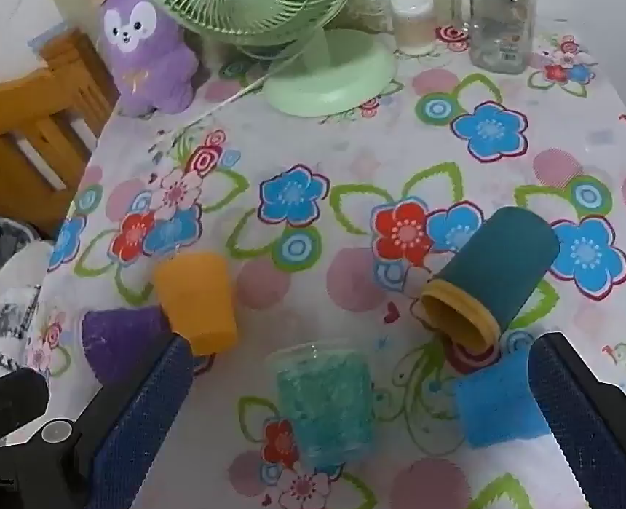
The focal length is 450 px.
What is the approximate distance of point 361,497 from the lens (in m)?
0.291

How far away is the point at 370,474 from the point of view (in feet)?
0.982

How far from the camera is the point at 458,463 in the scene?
28.6cm

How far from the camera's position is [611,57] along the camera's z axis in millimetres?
577

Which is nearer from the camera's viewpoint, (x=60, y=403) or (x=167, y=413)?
(x=167, y=413)

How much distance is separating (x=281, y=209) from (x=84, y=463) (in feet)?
1.280

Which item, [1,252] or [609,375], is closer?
[609,375]

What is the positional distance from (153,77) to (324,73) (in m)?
0.233

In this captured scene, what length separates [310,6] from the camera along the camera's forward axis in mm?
367

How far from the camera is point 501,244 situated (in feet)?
1.025

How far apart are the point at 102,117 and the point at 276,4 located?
1.475ft

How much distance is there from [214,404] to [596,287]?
1.101 feet

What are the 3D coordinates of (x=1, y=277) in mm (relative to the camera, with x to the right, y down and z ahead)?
(-586, 56, 692)

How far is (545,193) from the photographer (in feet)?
1.254

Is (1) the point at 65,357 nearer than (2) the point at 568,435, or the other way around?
(2) the point at 568,435

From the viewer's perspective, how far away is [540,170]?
39.7 cm

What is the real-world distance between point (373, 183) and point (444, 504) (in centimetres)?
30.2

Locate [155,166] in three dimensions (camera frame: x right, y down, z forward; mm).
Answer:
(-204, -109, 543)

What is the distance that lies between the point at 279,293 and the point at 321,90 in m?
0.256

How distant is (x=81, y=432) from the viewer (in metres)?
0.078

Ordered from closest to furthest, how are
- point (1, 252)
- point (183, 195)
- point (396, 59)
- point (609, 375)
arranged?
1. point (609, 375)
2. point (183, 195)
3. point (396, 59)
4. point (1, 252)

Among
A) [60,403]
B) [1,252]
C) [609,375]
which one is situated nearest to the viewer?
[609,375]

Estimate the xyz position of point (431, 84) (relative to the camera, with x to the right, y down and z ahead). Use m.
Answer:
(0.141, -0.204, 0.501)
